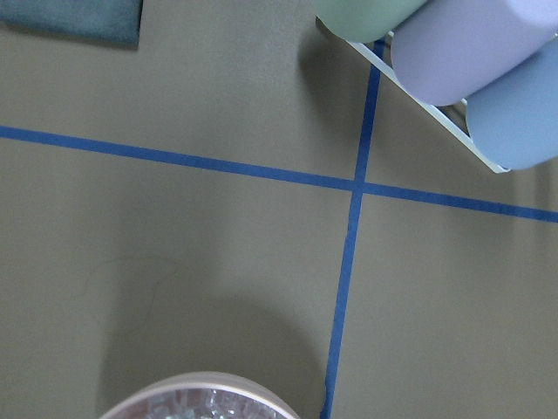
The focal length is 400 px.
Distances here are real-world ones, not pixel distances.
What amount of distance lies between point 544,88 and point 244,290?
272 millimetres

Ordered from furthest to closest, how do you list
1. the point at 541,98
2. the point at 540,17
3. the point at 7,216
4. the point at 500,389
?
1. the point at 500,389
2. the point at 7,216
3. the point at 541,98
4. the point at 540,17

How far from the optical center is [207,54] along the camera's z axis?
0.365 metres

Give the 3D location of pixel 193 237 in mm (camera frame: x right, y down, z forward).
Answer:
(-78, 27, 363)

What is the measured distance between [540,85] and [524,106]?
1.7 centimetres

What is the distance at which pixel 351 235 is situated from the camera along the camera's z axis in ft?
1.217

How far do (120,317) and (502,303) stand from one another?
1.153ft

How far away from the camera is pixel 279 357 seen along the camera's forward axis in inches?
14.41

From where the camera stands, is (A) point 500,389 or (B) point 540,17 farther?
(A) point 500,389

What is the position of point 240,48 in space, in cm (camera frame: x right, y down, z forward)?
(-3.6, -14.5, 36.6)

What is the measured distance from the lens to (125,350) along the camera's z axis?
1.176ft

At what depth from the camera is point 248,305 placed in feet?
1.197

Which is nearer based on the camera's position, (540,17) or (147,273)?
(540,17)

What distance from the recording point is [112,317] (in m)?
0.358

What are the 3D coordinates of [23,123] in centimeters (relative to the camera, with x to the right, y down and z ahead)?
(-22.6, -7.5, 35.5)

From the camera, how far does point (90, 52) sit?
1.178 feet

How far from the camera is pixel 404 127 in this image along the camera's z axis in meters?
0.374

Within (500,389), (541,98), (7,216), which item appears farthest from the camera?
(500,389)

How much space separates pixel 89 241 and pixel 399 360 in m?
0.301

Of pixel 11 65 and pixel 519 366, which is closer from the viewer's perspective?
pixel 11 65

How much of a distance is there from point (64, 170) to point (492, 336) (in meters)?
0.420

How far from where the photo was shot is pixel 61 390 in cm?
35.5

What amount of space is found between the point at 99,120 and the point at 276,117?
158mm
